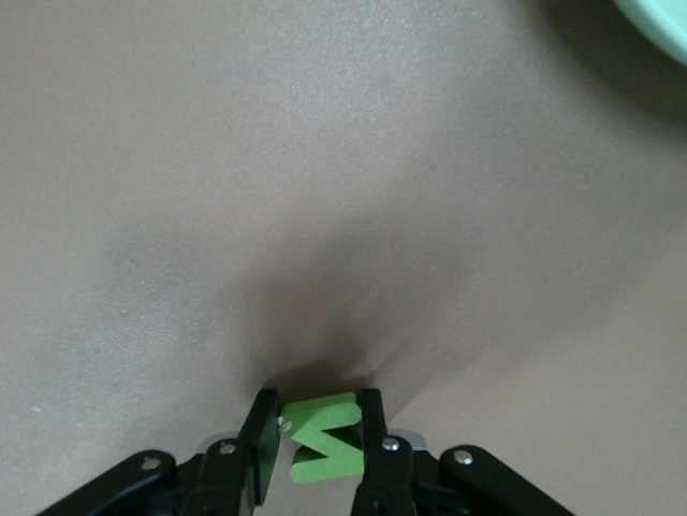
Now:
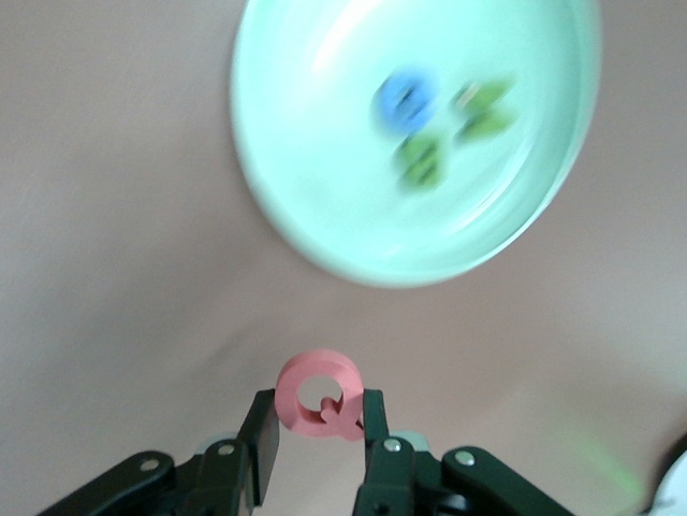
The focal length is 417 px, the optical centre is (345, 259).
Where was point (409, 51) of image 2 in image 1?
out of view
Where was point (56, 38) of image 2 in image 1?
out of view
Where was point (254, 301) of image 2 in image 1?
[539, 199]
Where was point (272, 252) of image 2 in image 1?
[567, 104]
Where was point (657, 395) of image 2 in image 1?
out of view
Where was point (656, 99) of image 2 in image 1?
out of view
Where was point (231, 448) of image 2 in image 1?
on the gripper
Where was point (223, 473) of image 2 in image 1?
on the gripper
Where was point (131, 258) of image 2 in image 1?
[349, 131]
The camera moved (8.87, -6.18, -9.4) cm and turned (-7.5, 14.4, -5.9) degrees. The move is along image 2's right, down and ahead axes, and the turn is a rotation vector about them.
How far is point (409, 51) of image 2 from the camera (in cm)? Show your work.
In image 1: out of view, so can't triangulate
Depth by eye ≈ 22.0 cm
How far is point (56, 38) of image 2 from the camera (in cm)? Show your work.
In image 1: out of view, so can't triangulate
Depth by eye ≈ 18.4 cm
